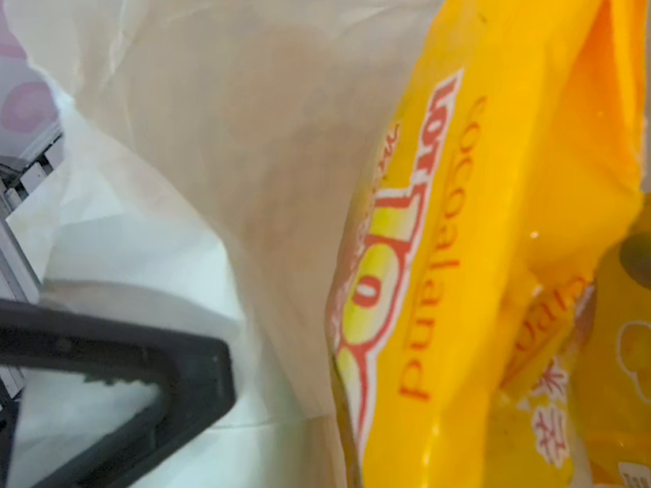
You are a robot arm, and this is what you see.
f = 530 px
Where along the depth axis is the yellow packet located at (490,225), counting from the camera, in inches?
Roughly 2.7 in.
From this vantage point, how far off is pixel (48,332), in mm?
Around 113 mm.
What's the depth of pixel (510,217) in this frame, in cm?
The depth is 6.6 cm.
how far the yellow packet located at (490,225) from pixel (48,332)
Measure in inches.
It's about 3.4 in.
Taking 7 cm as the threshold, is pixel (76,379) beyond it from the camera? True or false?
true
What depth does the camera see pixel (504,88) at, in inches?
I'd estimate 2.9 in.
